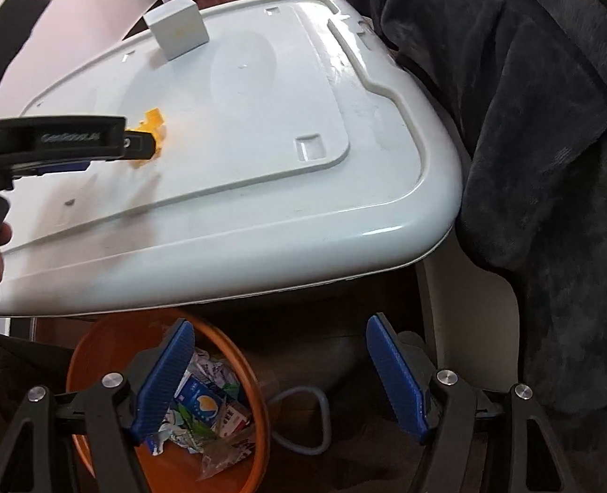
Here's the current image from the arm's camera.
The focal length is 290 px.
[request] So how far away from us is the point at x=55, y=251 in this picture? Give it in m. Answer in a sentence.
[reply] The estimated depth of the point at x=55, y=251 from the camera is 0.185 metres.
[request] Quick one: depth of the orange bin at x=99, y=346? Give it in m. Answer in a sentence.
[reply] The z-distance from the camera to the orange bin at x=99, y=346 is 0.256 metres.
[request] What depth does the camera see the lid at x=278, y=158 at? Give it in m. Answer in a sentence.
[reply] The z-distance from the camera to the lid at x=278, y=158 is 0.196 metres.
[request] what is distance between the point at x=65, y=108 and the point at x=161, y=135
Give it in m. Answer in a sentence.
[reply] A string stretched from the point at x=65, y=108 to the point at x=161, y=135 would measure 0.263 metres.
